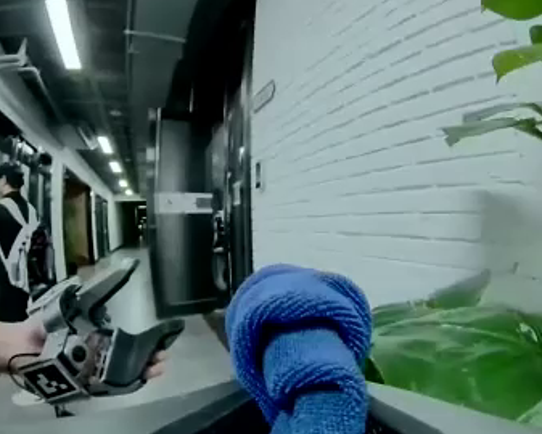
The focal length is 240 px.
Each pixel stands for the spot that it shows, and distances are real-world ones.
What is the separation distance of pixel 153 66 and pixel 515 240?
3.523 metres

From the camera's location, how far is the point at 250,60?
163.0 centimetres

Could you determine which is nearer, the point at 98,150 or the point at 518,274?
the point at 518,274

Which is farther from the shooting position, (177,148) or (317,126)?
(177,148)

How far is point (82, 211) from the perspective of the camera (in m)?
4.297

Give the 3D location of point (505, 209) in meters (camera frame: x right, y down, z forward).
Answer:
(0.504, -0.035, 0.390)

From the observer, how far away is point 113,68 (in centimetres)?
278.1

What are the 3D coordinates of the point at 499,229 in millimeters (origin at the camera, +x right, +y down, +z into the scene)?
(498, 9, 399)

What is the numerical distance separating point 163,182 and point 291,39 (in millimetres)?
2342

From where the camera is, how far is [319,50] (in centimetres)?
97.5

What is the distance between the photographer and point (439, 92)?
0.530 metres

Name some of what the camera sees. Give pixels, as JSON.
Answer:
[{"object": "broad leaf", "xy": [494, 359]}]

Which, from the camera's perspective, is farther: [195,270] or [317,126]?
[195,270]

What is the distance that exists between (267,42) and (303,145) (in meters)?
0.868

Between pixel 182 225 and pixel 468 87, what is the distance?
3021 mm

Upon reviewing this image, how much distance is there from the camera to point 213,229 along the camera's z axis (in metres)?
3.133

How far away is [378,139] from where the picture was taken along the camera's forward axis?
2.344 ft

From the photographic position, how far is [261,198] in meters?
1.446
